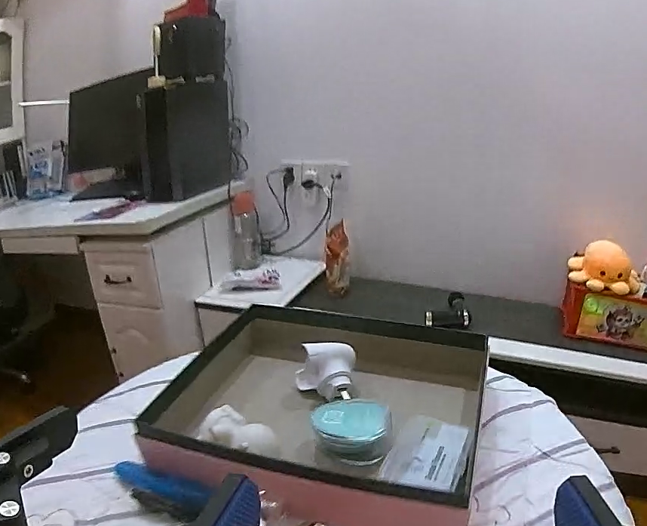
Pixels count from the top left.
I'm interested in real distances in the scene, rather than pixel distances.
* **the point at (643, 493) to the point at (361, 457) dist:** 1.22m
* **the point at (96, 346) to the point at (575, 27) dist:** 2.29m
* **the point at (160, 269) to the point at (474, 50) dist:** 1.08m
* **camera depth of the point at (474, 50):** 1.22m
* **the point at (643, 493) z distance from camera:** 1.01m
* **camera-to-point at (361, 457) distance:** 0.36m
